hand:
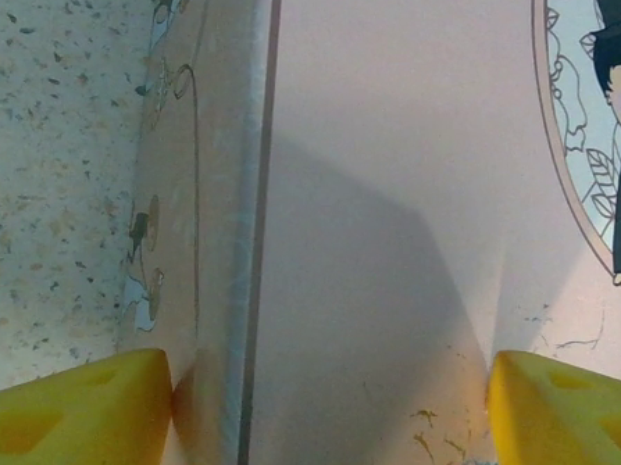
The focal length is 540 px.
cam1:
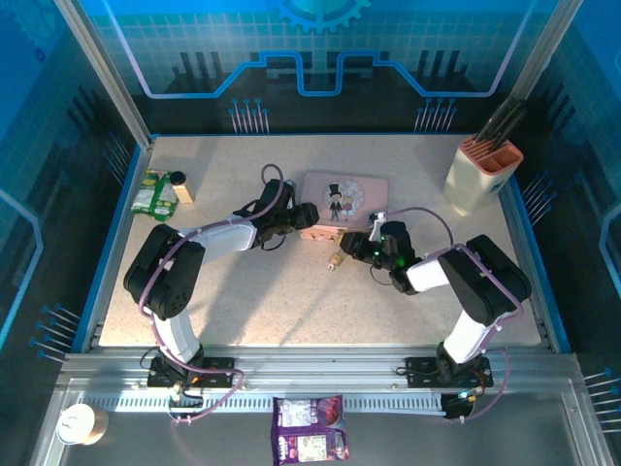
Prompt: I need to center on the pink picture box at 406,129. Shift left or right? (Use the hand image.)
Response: Right.

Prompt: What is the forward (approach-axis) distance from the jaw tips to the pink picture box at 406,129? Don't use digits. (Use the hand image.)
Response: Two centimetres.

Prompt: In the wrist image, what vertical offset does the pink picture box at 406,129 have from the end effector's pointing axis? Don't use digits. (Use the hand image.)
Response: Up four centimetres.

